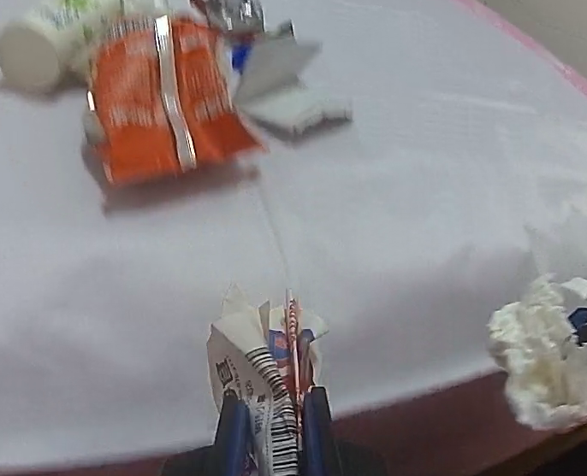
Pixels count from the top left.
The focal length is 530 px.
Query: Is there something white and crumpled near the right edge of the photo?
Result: Yes, a crumpled white wad.
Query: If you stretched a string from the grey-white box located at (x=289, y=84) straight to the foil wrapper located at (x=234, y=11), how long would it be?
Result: around 11.5 cm
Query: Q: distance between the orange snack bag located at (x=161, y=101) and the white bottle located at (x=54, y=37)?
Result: around 9.9 cm
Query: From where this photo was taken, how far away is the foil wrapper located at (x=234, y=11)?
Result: around 44.8 cm
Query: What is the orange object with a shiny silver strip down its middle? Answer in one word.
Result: Wrapper
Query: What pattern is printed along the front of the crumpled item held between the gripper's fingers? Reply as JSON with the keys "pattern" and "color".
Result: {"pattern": "barcode-like stripes", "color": "black"}
